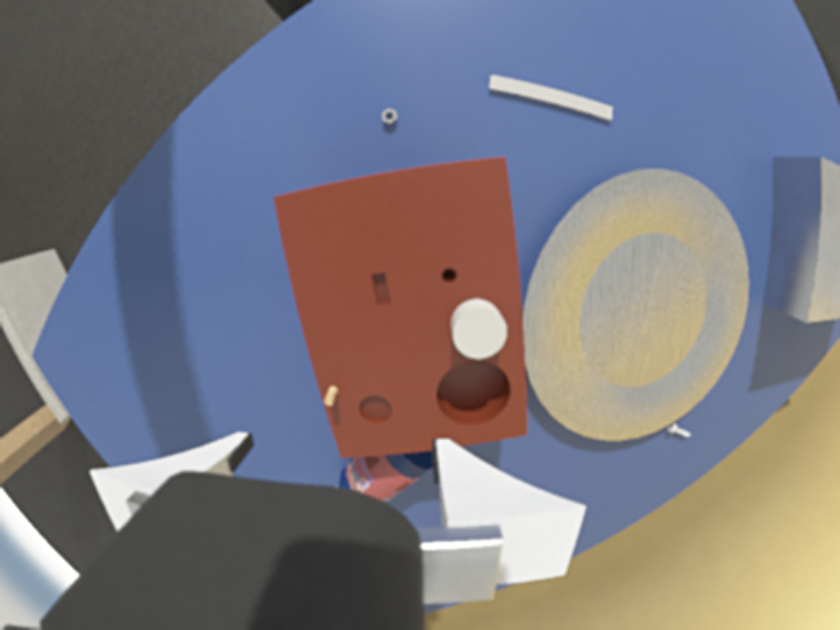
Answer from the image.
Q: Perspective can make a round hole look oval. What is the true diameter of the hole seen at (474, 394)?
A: 46 millimetres
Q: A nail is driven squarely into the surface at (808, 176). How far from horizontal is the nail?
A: 0°
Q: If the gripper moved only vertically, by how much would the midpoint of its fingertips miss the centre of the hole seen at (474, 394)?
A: 69 millimetres
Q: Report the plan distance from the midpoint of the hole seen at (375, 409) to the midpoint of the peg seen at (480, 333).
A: 82 millimetres
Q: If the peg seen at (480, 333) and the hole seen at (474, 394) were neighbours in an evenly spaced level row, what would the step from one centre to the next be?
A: 46 millimetres
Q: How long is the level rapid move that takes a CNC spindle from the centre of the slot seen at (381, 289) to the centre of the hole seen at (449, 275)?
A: 38 millimetres
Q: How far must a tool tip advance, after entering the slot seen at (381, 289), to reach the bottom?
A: 4 millimetres
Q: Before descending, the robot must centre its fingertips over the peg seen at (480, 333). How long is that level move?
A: 61 millimetres
